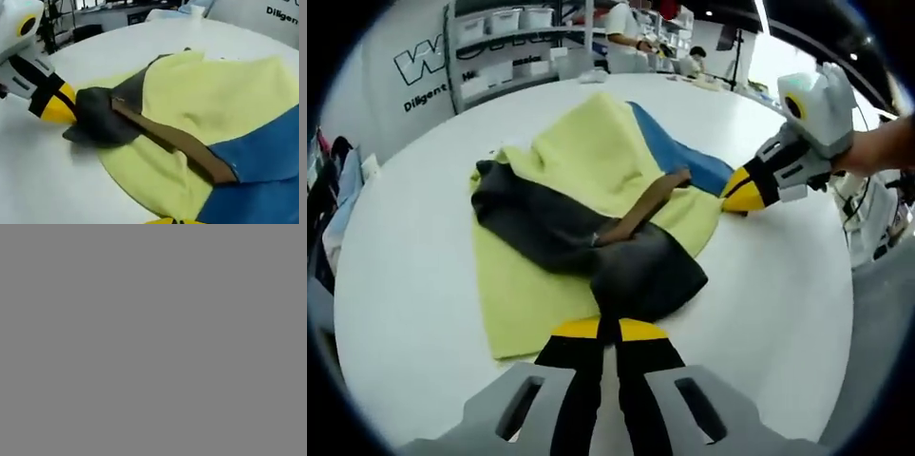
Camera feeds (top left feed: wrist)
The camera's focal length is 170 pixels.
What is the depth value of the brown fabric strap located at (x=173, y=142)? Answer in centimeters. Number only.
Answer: 15.7
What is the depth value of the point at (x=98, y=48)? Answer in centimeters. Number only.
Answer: 44.0
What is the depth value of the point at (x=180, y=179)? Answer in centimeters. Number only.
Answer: 12.8
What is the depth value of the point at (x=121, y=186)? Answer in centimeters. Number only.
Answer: 13.6
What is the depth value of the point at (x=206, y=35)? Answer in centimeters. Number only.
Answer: 51.5
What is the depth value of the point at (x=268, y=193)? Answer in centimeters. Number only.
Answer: 9.8
